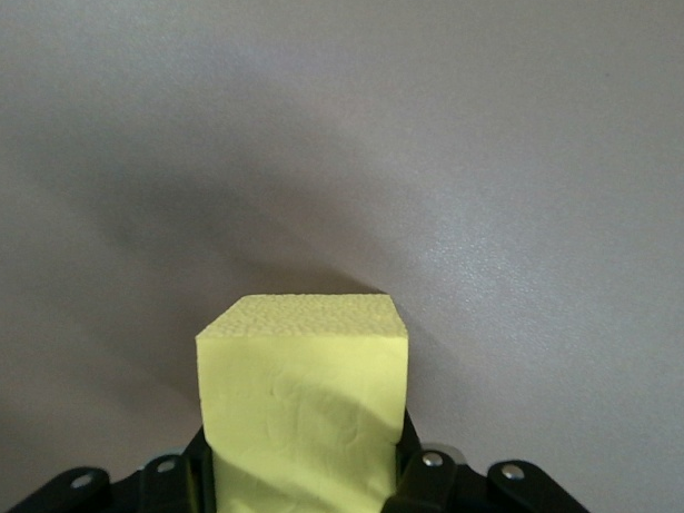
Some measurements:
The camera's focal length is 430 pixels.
Relative to the camera, point (424,402) sits at a depth of 7.0 inches.
Relative to the camera, point (139,454) sits at a depth of 7.2 inches.
Relative to the camera, point (605,386) sits at a depth of 6.9 inches.
Relative to the camera, point (568,428) sits at a depth of 7.0 inches.
Relative to the camera, point (340,184) sits at a depth of 6.7 inches.
Relative to the camera, point (604,294) sits at a depth of 6.7 inches.
From the lens, point (636,257) is about 6.7 inches away.
